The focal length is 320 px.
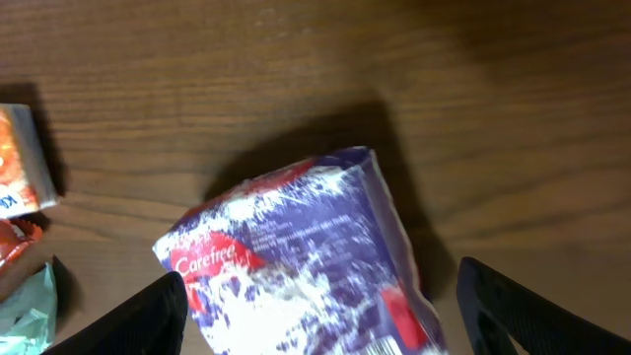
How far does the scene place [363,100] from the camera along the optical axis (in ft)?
0.617

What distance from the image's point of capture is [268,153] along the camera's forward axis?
0.206 meters

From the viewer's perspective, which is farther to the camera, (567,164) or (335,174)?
(567,164)

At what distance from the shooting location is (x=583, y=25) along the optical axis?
0.162 metres

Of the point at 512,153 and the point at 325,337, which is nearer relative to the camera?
the point at 325,337

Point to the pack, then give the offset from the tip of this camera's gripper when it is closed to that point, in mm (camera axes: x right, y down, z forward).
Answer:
(297,257), offset (-7, 5, 59)

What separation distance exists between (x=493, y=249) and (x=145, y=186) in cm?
23.6

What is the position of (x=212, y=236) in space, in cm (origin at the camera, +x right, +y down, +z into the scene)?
(-5.1, 3.0, 16.2)

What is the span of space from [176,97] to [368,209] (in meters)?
0.144

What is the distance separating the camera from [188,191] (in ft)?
0.728

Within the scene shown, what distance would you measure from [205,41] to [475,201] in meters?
0.190

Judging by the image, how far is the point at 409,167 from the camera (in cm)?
19.3

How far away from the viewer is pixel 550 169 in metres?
0.180

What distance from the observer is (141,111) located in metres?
0.213

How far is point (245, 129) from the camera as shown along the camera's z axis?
0.670 feet

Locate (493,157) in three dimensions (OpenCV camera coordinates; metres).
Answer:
(0.104, -0.011, 0.184)

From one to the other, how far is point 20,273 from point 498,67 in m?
0.387

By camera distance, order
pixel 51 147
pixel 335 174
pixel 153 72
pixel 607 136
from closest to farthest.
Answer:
pixel 335 174 → pixel 607 136 → pixel 153 72 → pixel 51 147
